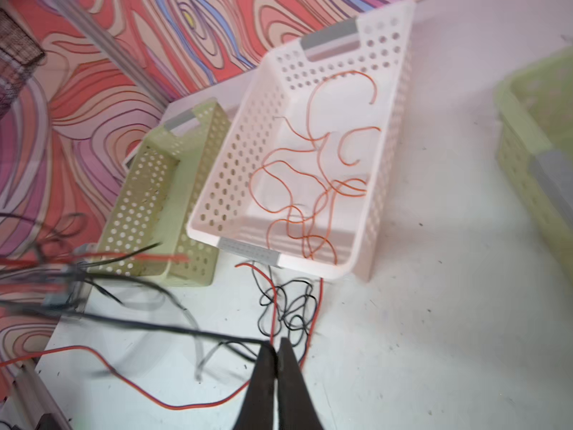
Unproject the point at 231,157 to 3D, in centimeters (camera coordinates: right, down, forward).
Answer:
(-7.8, -7.5, 33.2)

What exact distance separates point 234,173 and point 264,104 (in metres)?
0.119

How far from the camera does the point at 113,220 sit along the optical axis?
16.15 inches

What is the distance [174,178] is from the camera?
518 millimetres

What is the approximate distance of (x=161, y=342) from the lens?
0.343 metres

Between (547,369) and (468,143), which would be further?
(468,143)

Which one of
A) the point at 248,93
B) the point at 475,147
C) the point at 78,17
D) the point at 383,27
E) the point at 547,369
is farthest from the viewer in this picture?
the point at 78,17

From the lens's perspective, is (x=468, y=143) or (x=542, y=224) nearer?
(x=542, y=224)

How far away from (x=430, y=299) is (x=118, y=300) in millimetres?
497

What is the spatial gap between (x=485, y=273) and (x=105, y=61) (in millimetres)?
901

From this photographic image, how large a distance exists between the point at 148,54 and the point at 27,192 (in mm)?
442

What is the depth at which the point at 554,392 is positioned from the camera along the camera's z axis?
0.168 m

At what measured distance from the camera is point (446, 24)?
13.37 inches

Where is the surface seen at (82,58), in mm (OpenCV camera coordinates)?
(-528, -379, 587)

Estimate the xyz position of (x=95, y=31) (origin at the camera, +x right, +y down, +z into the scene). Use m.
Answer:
(-0.497, -0.448, 0.594)

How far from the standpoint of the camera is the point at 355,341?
0.756 ft

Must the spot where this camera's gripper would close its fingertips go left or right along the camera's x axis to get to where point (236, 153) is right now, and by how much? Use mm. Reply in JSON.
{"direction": "left", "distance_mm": 66}

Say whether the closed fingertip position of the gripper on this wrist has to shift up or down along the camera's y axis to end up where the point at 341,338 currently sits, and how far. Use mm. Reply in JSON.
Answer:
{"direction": "down", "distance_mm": 62}

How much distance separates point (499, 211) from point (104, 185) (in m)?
0.809

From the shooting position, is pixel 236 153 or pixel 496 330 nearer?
pixel 496 330

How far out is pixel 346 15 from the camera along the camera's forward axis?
17.93 inches

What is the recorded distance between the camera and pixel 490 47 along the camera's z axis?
29.4 cm

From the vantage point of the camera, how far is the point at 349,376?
22.1 centimetres

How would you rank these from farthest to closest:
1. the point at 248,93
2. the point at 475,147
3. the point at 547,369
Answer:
the point at 248,93, the point at 475,147, the point at 547,369

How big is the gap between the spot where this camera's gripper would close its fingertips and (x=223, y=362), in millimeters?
233

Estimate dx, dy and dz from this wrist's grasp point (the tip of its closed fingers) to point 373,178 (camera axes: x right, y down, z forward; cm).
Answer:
(7.6, -7.8, 10.3)

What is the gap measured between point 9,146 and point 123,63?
0.341 m
